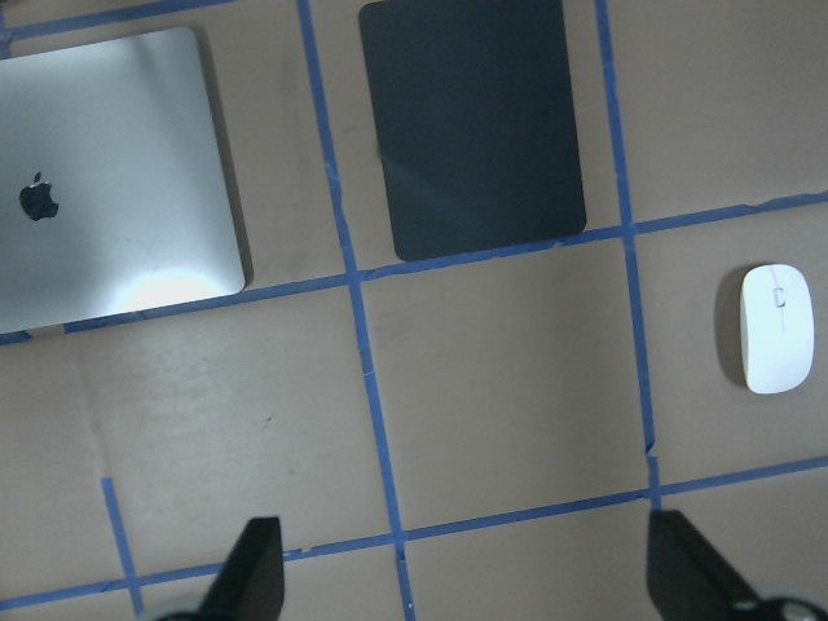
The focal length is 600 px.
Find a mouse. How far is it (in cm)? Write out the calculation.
Pixel: (778, 309)
Opposite edges: (776, 264), (776, 392)
Apparent span = 392 - 264 = 128 px
Real span ≈ 11.2 cm
Distance from the camera = focal length × real span / apparent span = 600 × 11.2 / 128 = 52.5 cm
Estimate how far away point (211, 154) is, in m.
0.489
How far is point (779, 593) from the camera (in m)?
0.568
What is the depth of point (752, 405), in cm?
54.2
